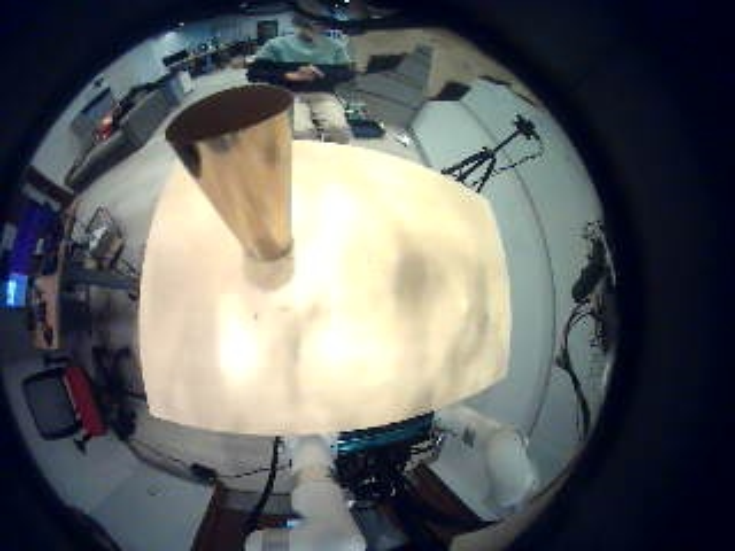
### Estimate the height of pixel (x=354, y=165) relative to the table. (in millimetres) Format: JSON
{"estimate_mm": 0}

